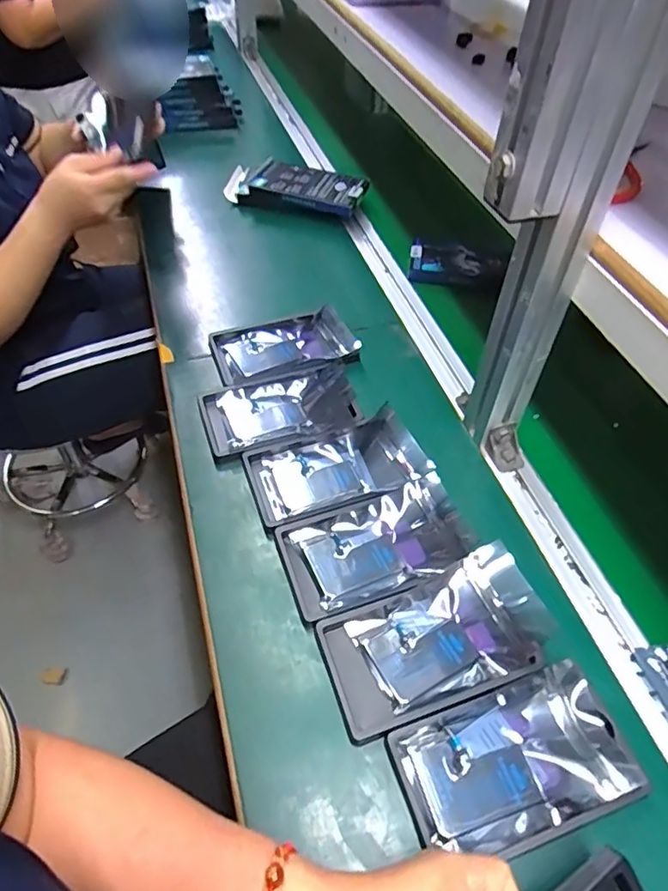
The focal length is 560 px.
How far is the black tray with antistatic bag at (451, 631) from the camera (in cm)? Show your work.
Edges: (337, 697), (541, 600)
True size: about 17.6 cm
Size in the image = sqrt((541 - 337)^2 + (697 - 600)^2) = 226 px
Depth = focal length * true size / size in the image = 560 * 17.6 / 226 = 43.6 cm
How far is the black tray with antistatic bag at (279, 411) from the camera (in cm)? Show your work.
Edges: (205, 430), (353, 392)
True size: about 16.1 cm
Size in the image = sqrt((353 - 205)^2 + (430 - 392)^2) = 153 px
Depth = focal length * true size / size in the image = 560 * 16.1 / 153 = 58.9 cm
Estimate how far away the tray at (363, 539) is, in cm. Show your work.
Edges: (288, 579), (458, 516)
True size: about 15.9 cm
Size in the image = sqrt((458 - 288)^2 + (579 - 516)^2) = 181 px
Depth = focal length * true size / size in the image = 560 * 15.9 / 181 = 49.2 cm
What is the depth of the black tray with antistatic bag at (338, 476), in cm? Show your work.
Edges: (254, 499), (416, 441)
True size: about 16.7 cm
Size in the image = sqrt((416 - 254)^2 + (499 - 441)^2) = 172 px
Depth = focal length * true size / size in the image = 560 * 16.7 / 172 = 54.4 cm
